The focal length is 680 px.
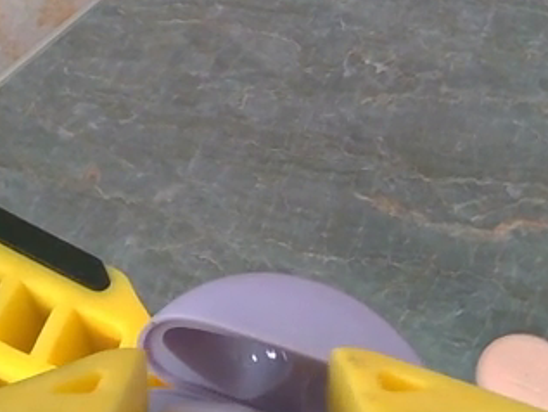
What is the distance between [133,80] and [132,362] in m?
0.53

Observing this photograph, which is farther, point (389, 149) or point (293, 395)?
point (389, 149)

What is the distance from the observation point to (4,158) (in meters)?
0.58

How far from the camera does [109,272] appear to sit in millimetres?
126

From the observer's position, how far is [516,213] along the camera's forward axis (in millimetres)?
438

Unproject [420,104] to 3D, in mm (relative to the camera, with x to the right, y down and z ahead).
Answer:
(108, -75, 499)

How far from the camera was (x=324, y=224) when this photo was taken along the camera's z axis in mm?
468

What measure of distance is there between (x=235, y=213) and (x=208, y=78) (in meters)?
0.14

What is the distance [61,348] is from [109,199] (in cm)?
42.0

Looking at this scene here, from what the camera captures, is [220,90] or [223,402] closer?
[223,402]

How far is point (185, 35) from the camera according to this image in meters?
0.60

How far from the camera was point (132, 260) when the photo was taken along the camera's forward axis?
492 millimetres

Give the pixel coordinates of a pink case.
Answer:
(524, 369)

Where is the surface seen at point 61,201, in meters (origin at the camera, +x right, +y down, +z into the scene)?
(-0.171, -0.004, 0.538)

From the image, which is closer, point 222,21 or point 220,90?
point 220,90

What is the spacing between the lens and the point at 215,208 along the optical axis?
49.8cm

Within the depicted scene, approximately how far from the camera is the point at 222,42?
58.9 centimetres
